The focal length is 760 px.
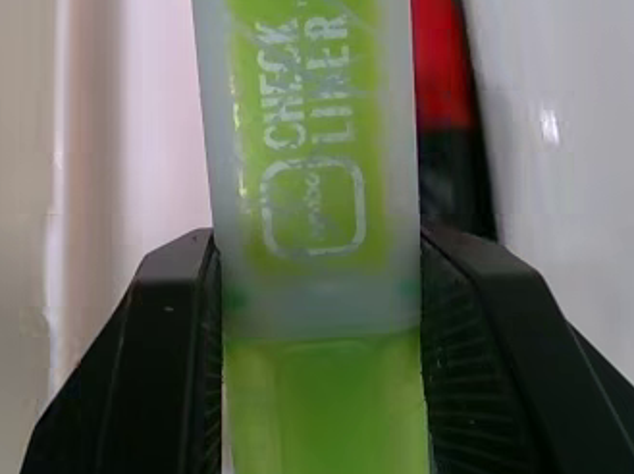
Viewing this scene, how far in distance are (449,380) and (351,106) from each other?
0.032 meters

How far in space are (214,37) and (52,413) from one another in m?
0.044

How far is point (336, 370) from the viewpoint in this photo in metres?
0.095

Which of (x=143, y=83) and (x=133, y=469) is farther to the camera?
(x=143, y=83)

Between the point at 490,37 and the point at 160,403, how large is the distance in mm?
141

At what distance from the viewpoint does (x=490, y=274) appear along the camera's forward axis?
7.8cm

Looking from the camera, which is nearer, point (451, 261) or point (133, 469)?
point (133, 469)

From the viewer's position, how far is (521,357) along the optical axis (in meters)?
0.069

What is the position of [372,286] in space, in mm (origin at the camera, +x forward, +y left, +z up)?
(92, -6, -6)

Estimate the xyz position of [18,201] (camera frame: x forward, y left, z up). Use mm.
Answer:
(156, 63, 7)

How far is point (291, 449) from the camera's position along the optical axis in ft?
0.323

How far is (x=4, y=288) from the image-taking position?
0.152m

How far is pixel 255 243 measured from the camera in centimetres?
9.0

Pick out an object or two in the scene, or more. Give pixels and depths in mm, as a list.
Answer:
- highlighter [303,185]: 88 mm

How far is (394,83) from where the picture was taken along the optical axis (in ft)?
0.286

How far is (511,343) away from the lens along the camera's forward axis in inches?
2.74

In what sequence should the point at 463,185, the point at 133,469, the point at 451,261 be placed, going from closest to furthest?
the point at 133,469
the point at 451,261
the point at 463,185

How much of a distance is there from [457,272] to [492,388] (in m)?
0.014
